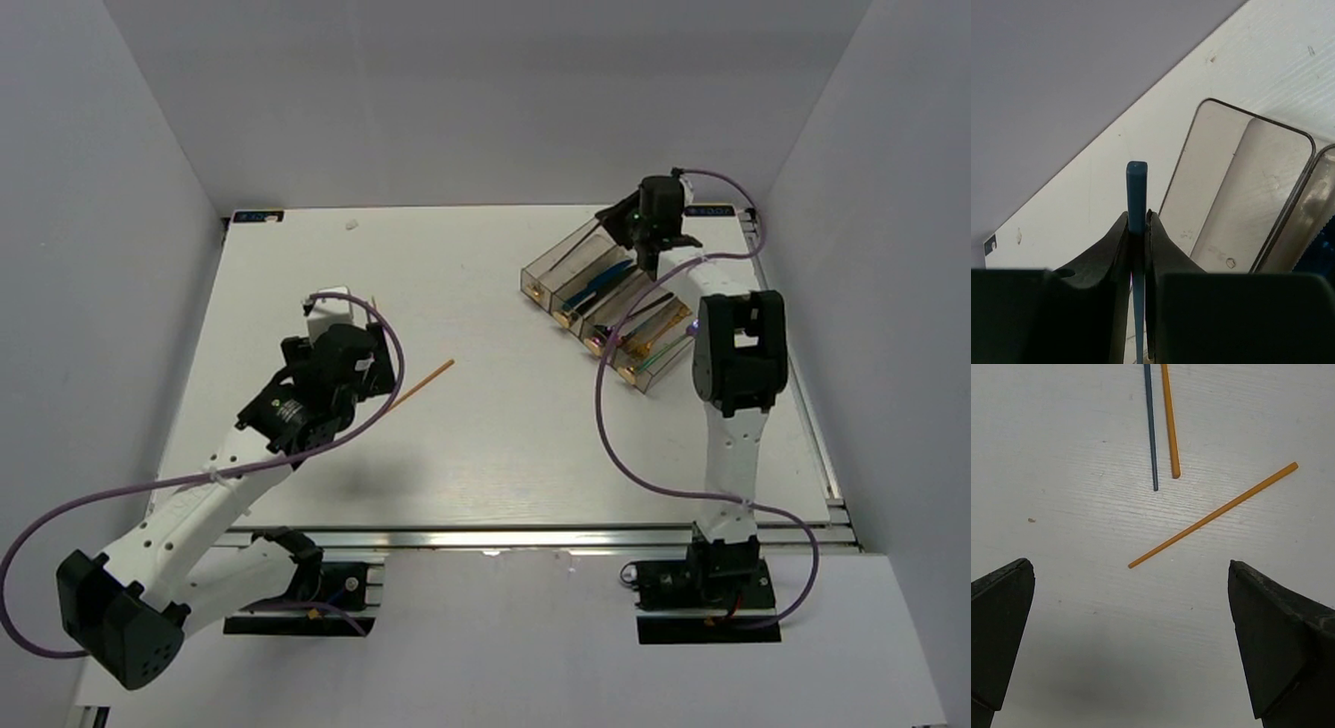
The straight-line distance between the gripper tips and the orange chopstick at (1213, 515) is 0.197 metres.
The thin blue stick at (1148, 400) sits 0.339 metres from the camera.
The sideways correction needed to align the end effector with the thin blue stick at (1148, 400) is 0.011 metres right.
